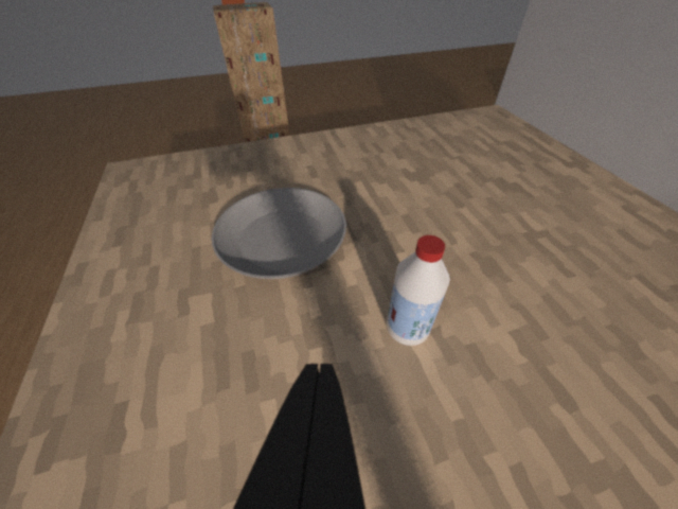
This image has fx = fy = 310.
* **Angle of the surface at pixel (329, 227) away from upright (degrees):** 62
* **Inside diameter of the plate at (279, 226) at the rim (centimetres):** 23.2
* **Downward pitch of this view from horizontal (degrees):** 47
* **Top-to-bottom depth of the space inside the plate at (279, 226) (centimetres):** 2.9
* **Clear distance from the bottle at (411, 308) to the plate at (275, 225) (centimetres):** 12.8
